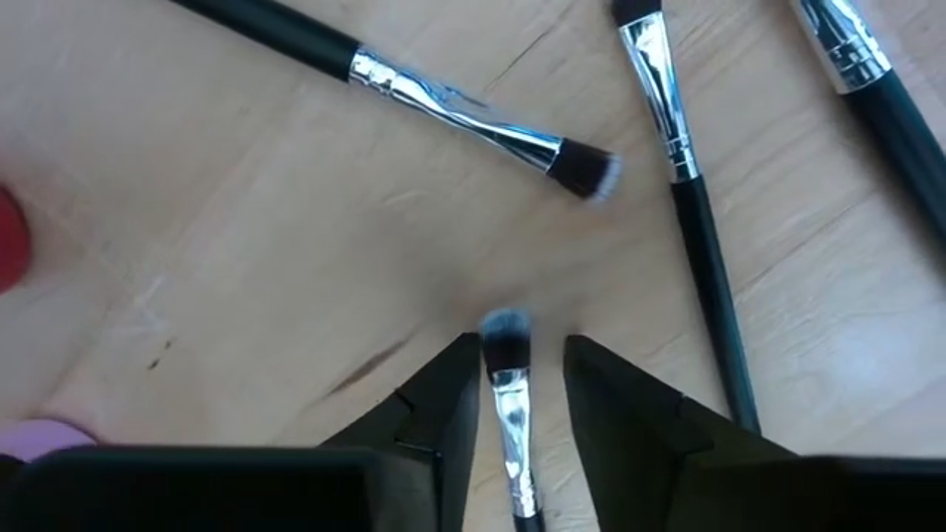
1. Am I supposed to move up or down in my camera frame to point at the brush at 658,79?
Up
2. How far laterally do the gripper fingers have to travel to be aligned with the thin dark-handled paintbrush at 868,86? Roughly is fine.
Right: 6 centimetres
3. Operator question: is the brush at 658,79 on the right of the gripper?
Yes
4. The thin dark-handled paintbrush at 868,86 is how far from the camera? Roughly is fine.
9 centimetres
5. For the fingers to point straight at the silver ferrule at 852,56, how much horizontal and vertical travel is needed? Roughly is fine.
Right: 6 centimetres; up: 6 centimetres
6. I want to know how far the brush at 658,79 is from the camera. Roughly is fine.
9 centimetres
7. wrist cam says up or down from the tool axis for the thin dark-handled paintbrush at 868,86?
Up
